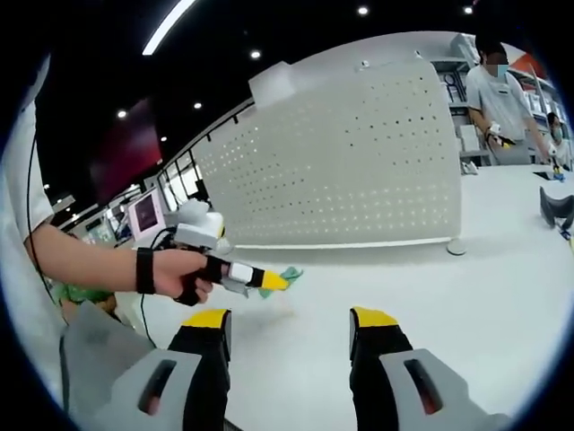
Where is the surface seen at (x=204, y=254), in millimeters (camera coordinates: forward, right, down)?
(244, -121, 46)

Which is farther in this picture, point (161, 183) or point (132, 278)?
point (161, 183)

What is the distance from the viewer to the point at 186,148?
15.204 feet

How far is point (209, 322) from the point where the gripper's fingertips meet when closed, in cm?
7.0

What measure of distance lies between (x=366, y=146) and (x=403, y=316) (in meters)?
0.304

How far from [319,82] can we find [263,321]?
9.835 feet

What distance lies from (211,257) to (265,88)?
3.070 meters

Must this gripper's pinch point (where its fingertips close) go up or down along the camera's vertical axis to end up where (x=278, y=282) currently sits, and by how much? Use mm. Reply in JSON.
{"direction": "down", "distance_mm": 35}

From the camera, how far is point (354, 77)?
270mm

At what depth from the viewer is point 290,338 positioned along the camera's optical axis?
248 millimetres

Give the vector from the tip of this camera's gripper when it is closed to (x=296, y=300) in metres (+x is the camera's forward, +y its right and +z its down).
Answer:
(0.199, 0.000, 0.088)

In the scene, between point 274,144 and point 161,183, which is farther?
point 161,183

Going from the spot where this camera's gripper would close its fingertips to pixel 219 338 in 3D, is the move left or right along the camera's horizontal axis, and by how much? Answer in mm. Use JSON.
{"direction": "left", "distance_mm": 43}

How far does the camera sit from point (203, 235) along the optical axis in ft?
0.804

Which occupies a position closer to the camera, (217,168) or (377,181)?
(377,181)

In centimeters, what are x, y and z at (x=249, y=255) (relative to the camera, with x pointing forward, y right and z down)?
(57.4, -12.6, 10.4)

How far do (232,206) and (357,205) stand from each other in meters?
0.382

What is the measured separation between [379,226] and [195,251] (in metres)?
0.361

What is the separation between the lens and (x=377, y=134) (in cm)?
30.6

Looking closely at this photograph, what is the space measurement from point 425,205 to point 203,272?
0.414 m

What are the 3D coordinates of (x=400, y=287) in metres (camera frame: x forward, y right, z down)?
(0.264, 0.183, 0.110)

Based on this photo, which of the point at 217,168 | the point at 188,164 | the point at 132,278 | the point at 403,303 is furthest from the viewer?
the point at 188,164

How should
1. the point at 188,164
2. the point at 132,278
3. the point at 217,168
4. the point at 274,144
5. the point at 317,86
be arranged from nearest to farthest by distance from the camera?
the point at 132,278 < the point at 317,86 < the point at 274,144 < the point at 217,168 < the point at 188,164

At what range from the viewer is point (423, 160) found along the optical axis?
0.280 m

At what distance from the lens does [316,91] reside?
12.55 inches

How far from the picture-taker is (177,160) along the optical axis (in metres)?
4.917

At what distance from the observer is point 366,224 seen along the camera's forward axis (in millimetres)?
398
